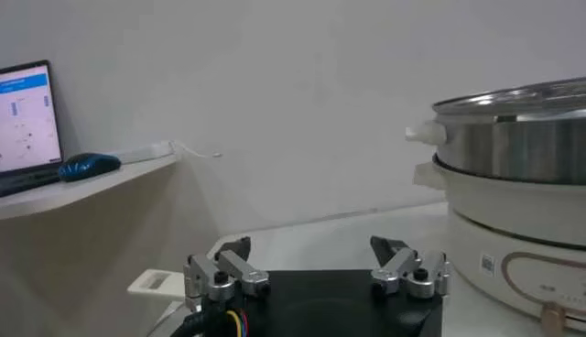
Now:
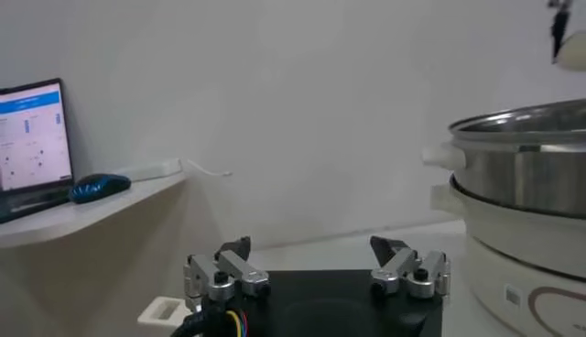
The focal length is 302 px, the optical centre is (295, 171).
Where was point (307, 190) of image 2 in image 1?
[296, 173]
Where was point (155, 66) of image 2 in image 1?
[144, 48]
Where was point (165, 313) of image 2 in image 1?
[154, 284]
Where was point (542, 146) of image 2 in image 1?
[518, 116]
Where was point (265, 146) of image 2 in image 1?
[256, 130]
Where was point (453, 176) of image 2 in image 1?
[436, 153]
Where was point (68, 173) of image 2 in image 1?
[57, 156]
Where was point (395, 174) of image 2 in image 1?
[383, 157]
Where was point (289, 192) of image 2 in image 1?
[279, 175]
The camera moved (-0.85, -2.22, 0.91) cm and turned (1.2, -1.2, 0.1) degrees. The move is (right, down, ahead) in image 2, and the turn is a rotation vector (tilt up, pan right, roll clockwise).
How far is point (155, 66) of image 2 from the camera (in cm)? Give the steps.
In image 1: (144, 48)
Lens distortion: small
With the camera's turn undone = (144, 48) rotated by (-1.2, 1.2, -0.1) degrees = (153, 57)
Shift in y = 57 - 66 = -9 px, too small to triangulate
Depth by eye ≈ 63.3 cm
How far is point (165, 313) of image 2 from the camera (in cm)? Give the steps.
In image 1: (154, 284)
Lens distortion: small
With the camera's turn undone = (154, 284) rotated by (-1.2, 1.2, -0.1) degrees = (161, 290)
Shift in y = 290 - 313 = -23 px
Pixels from centre = 290 - 171 = 119 px
Depth = (focal length · move down - pixels from centre · move ahead) / shift = (302 · (-2.22) - 119 · 0.91) / (-23) = (-670.44 - 108.29) / (-23) = -778.73 / (-23) = 33.9 cm
